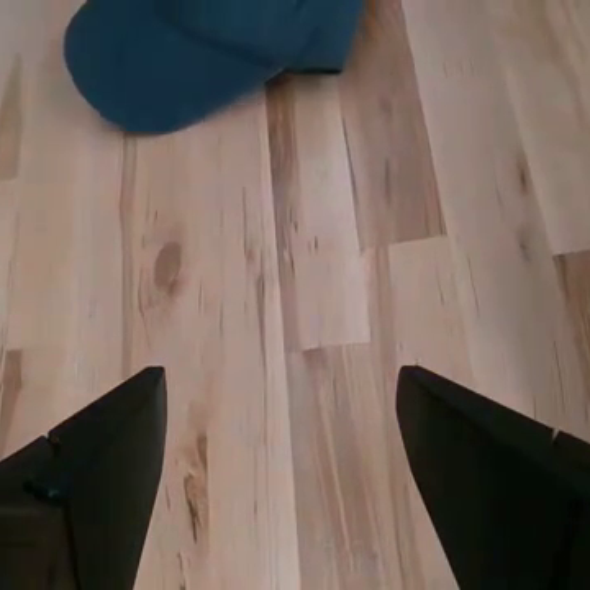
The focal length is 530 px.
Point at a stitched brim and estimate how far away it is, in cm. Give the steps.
Position in the image: (156, 79)
Edges: (131, 131), (182, 32)
Apparent size = sqrt((182 - 131)**2 + (131 - 32)**2) = 111 px
Physical size ~ 7.0 cm
Depth = focal length * physical size / apparent size = 530 * 7.0 / 111 = 33.4 cm
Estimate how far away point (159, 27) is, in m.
0.339
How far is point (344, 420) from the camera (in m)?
0.256
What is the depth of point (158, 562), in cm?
26.2
